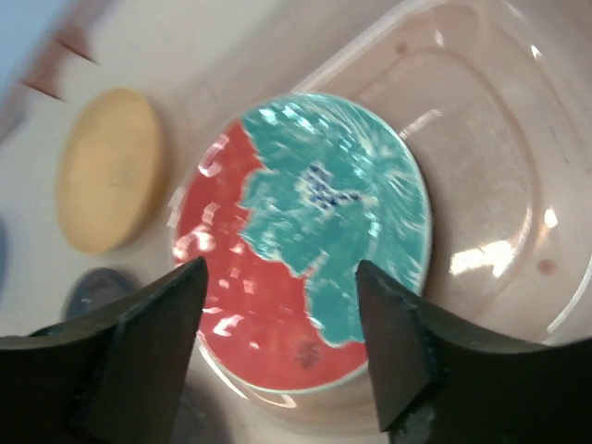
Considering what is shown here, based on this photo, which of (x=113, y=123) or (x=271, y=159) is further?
(x=113, y=123)

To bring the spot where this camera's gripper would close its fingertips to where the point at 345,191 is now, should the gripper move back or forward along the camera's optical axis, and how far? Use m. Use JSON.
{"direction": "forward", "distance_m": 0.106}

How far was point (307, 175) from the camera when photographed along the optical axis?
0.899 feet

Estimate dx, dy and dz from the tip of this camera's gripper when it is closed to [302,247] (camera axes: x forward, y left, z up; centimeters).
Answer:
(11.9, -1.1, 0.2)

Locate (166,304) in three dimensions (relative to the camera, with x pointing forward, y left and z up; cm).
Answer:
(10.2, 3.7, -2.2)

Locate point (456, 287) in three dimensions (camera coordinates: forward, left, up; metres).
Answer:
(0.230, -0.102, -0.038)

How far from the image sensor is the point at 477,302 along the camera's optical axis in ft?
0.730

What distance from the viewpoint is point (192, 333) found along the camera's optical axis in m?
0.129

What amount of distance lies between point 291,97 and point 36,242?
464 millimetres

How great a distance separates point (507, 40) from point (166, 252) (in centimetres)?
34.2

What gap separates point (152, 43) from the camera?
443mm

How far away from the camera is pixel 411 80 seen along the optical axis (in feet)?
0.869

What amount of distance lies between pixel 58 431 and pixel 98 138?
0.473m

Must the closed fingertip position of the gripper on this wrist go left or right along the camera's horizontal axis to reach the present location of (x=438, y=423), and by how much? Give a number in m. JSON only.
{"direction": "right", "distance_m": 0.034}

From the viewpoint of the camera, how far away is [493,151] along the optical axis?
0.230m

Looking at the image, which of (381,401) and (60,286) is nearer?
(381,401)

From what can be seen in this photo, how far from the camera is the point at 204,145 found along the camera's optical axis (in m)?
0.367

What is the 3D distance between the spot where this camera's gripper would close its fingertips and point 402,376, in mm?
72

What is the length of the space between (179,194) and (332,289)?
20.7 cm

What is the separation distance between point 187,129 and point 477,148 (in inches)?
11.16

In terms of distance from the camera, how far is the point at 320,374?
0.233 metres

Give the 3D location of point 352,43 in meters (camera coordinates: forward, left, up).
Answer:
(0.295, -0.046, 0.152)

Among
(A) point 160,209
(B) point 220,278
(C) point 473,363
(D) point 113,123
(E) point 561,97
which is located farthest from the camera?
(D) point 113,123

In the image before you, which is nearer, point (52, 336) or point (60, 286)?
point (52, 336)

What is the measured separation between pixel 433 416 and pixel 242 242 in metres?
0.235

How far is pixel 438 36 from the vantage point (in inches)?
10.21

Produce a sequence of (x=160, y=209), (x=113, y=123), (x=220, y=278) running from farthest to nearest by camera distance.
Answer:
1. (x=113, y=123)
2. (x=160, y=209)
3. (x=220, y=278)
